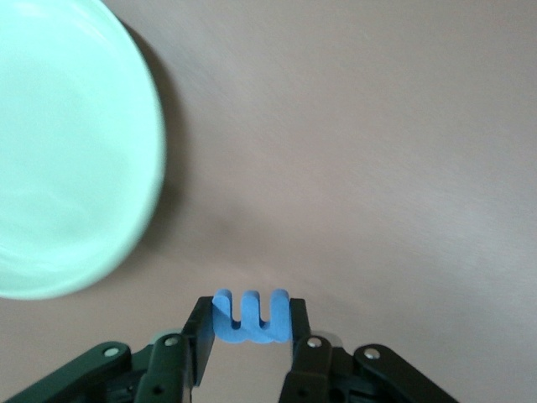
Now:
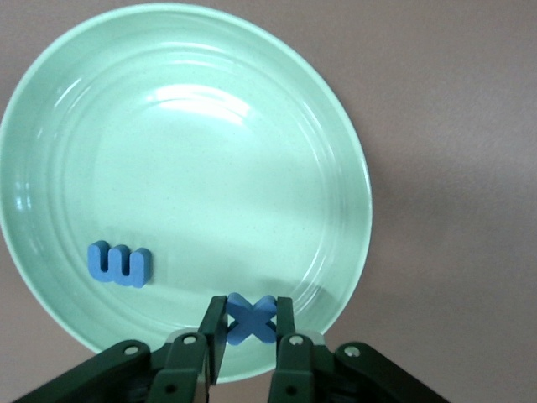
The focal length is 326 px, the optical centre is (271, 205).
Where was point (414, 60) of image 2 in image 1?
[240, 83]
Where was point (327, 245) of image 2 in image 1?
[128, 207]
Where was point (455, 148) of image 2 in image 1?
[254, 164]
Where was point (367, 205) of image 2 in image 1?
[151, 177]
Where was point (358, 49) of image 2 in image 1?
[201, 58]
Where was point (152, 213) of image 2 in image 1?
out of view
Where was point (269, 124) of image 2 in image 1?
[113, 91]
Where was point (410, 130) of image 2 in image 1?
[224, 137]
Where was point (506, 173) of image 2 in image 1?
[288, 198]
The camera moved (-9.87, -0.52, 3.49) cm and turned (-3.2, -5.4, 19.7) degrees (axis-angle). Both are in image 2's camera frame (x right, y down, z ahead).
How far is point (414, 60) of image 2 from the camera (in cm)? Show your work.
In image 1: (240, 83)
Lens distortion: small
With the camera's turn undone = (240, 83) rotated by (3.2, 5.4, -19.7) degrees = (227, 76)
Disparity in x = 227 - 414 = -187 px
Pixels from centre = 227 - 271 = -44 px
Depth = (focal length × move right - pixels from centre × move ahead) / disparity = (326 × (-9.87) - (-44) × 3.49) / (-187) = (-3217.62 - (-153.56)) / (-187) = -3064.06 / (-187) = 16.4 cm
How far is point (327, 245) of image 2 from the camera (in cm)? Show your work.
In image 1: (128, 207)
Lens distortion: small
With the camera's turn undone = (128, 207) rotated by (3.2, 5.4, -19.7) degrees = (169, 231)
Disparity in x = 169 - 327 = -158 px
Pixels from centre = 169 - 271 = -102 px
Depth = (focal length × move right - pixels from centre × move ahead) / disparity = (326 × (-9.87) - (-102) × 3.49) / (-158) = (-3217.62 - (-355.98)) / (-158) = -2861.64 / (-158) = 18.1 cm
